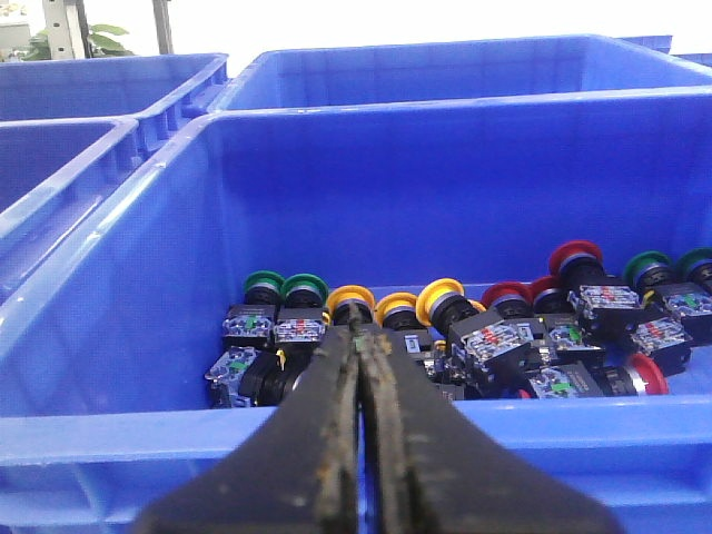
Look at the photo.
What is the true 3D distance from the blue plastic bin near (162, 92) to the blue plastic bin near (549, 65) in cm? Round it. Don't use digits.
fifty centimetres
